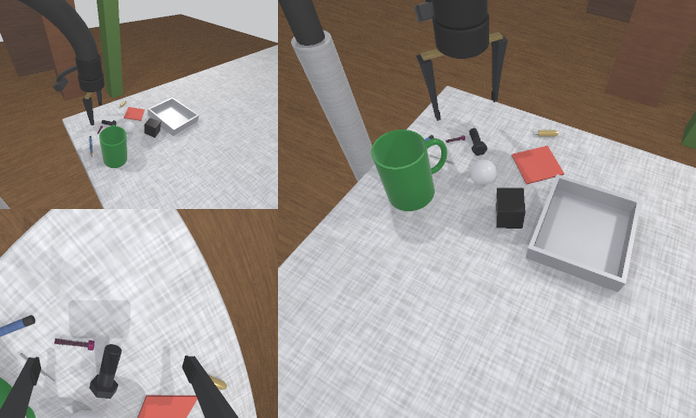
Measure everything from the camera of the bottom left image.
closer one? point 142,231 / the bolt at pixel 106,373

point 142,231

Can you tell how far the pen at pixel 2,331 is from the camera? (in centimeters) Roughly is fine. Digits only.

16

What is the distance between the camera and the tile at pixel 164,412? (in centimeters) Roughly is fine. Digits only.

26

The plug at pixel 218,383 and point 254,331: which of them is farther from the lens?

point 254,331

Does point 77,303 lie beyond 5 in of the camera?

Yes

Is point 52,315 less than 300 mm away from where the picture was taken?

Yes

